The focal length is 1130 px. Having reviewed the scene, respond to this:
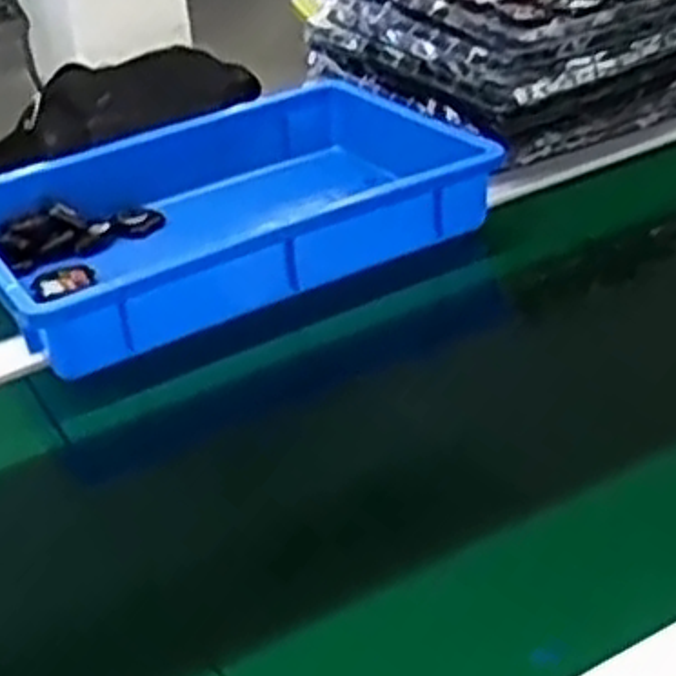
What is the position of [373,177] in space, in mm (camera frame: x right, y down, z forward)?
(30, -139, 976)

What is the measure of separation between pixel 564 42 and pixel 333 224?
258 millimetres

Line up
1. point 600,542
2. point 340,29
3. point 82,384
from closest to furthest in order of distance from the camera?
point 600,542 → point 82,384 → point 340,29

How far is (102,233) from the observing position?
897 millimetres

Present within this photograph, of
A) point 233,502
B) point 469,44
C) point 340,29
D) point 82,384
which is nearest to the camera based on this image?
point 82,384

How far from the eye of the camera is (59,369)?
730 millimetres

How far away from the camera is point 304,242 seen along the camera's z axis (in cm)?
77.4

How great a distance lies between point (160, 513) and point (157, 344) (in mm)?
830

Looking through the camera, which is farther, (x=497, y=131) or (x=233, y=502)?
(x=233, y=502)

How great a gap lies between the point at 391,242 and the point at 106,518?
2.762 ft

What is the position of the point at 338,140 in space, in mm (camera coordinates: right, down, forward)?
(1, -177, 1014)

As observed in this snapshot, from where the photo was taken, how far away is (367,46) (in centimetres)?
101.9

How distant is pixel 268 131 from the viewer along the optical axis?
99.3 centimetres

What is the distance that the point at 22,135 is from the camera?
959mm

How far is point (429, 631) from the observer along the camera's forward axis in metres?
0.526

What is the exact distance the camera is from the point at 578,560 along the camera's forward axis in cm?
56.3

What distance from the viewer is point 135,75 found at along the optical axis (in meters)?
0.953

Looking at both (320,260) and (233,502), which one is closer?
(320,260)

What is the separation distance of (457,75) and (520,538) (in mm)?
470

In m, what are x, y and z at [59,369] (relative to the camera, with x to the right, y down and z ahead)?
(-0.183, 0.021, 0.730)

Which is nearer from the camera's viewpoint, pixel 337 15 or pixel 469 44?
pixel 469 44

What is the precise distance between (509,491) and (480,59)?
90.8cm

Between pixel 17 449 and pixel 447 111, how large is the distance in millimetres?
464
